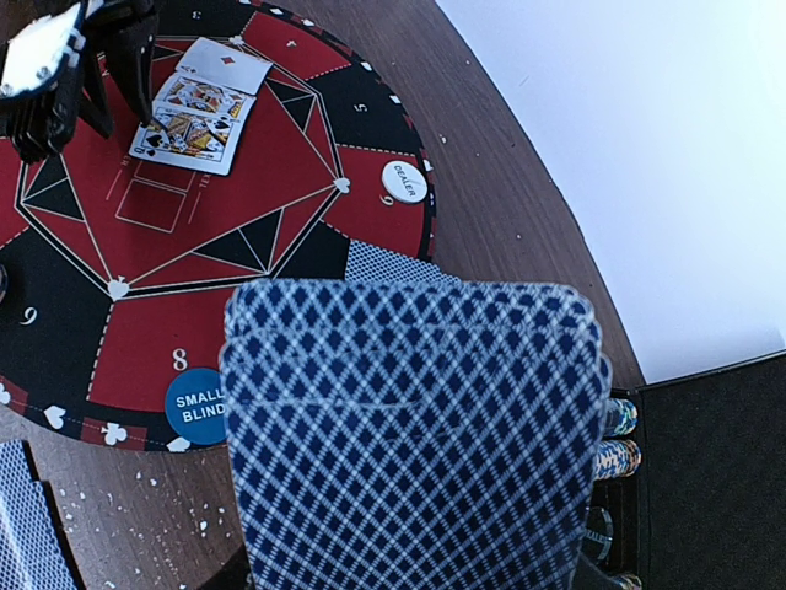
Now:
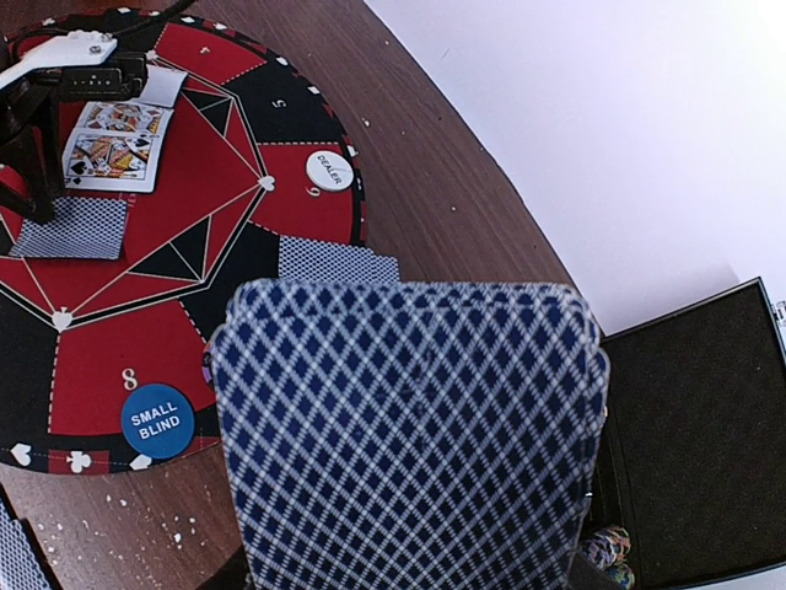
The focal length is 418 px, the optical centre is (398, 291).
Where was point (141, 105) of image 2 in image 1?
[224, 88]
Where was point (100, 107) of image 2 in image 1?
[182, 83]
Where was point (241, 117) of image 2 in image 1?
[322, 115]
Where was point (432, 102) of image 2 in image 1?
[507, 128]
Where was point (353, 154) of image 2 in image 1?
[428, 168]
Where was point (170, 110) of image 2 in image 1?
[252, 97]
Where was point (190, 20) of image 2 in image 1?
[279, 12]
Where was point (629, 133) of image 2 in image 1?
[697, 184]
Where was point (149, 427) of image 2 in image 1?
[193, 410]
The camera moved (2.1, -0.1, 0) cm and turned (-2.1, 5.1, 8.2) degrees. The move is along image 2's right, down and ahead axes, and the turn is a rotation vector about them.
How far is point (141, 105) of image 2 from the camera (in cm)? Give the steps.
Same point in image 1: (224, 88)
Lens distortion: too large to triangulate
Depth by eye ≈ 30.1 cm
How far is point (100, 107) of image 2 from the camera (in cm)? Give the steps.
Same point in image 1: (182, 83)
Lens distortion: too large to triangulate
Depth by eye ≈ 27.8 cm
